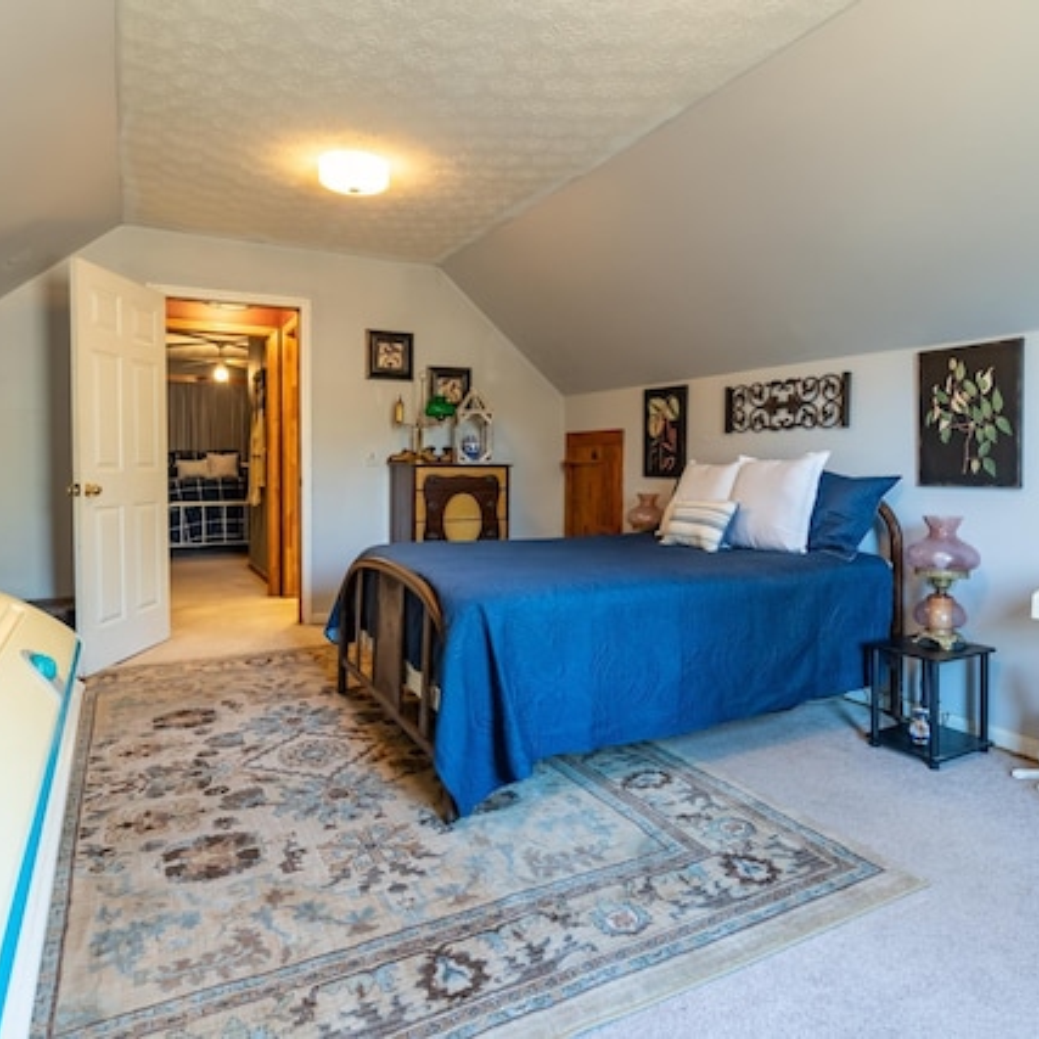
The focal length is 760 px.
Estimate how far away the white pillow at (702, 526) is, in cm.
358.0
